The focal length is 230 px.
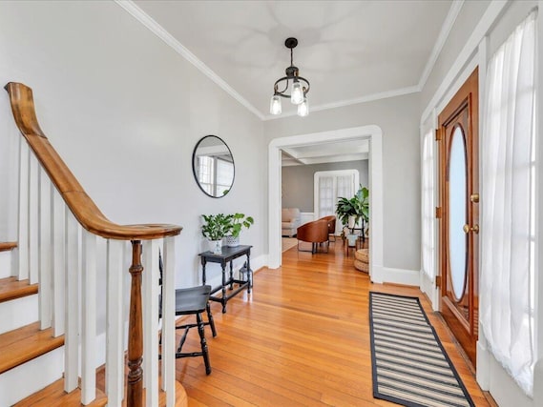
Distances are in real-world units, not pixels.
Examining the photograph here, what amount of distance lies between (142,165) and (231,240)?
1304mm

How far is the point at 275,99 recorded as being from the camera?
2117mm

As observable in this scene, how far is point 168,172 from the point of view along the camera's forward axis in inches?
84.2

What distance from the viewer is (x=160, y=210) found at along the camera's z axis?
205cm

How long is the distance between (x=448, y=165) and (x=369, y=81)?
1493mm

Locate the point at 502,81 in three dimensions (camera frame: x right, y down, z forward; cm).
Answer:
(118, -62, 115)

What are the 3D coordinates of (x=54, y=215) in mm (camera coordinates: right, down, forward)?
(-977, 56, 1038)

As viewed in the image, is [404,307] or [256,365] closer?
[256,365]

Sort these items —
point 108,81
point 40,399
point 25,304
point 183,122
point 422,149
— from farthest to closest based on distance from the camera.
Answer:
point 422,149, point 183,122, point 108,81, point 25,304, point 40,399

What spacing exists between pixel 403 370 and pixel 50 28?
3.10 metres

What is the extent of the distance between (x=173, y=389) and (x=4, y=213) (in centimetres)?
126

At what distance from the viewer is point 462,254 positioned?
1.78m

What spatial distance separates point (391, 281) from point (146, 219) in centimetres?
311

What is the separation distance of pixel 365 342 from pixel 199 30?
10.0 ft

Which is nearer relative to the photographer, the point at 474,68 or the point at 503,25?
the point at 503,25

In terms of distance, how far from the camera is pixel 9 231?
1.22m

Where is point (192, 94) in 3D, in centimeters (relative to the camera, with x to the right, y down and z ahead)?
(-85, -117, 245)

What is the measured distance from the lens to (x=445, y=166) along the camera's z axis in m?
2.13

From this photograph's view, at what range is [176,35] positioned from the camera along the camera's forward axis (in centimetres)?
214

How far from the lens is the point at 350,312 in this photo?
2.34m

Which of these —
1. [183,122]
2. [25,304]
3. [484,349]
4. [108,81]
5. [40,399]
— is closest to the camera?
[40,399]

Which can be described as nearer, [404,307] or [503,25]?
[503,25]

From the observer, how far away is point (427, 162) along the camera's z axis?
2647 mm
